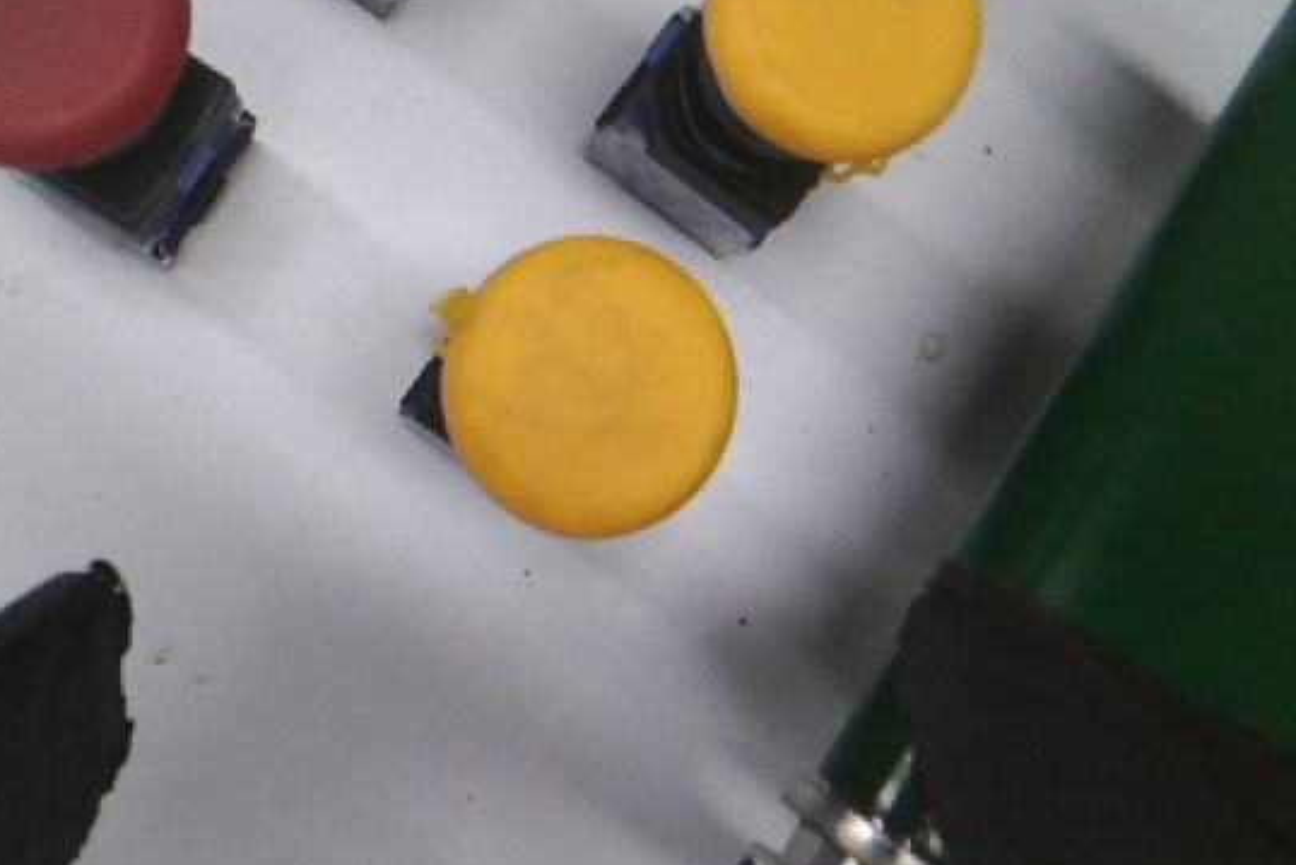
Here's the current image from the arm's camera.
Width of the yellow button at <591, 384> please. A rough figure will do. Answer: Best guess: 4 centimetres.
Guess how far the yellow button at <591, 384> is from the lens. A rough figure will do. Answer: That's 15 centimetres.
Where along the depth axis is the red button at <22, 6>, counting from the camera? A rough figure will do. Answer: Estimated at 14 centimetres.
